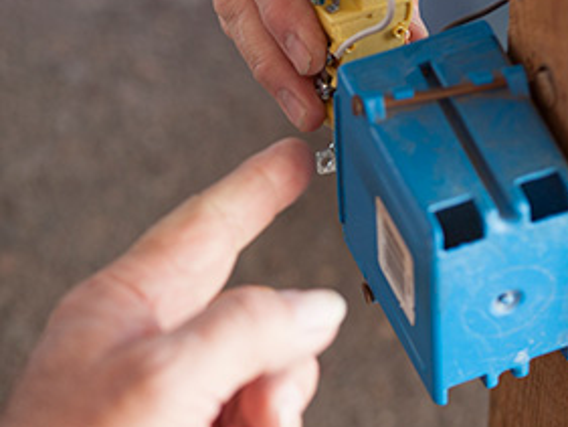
distance camera the spot at pixel 467,322
Answer: The spot at pixel 467,322 sits about 47.6 cm away.
distance camera the blue plastic electrical box located at 457,209
Answer: The blue plastic electrical box located at 457,209 sits about 47.6 cm away.
distance camera the spot at pixel 465,268
Answer: The spot at pixel 465,268 sits about 46.5 cm away.
distance camera the spot at pixel 73,363
Answer: The spot at pixel 73,363 sits about 50.1 cm away.
distance camera the spot at pixel 449,183
Answer: The spot at pixel 449,183 sits about 46.7 cm away.
Estimate the true distance between the spot at pixel 449,183 and the blue plastic electrical box located at 457,209.
Answer: About 1.2 cm.
For the log: distance between the spot at pixel 73,363 and the spot at pixel 467,322?
Answer: Best guess: 11.6 cm.
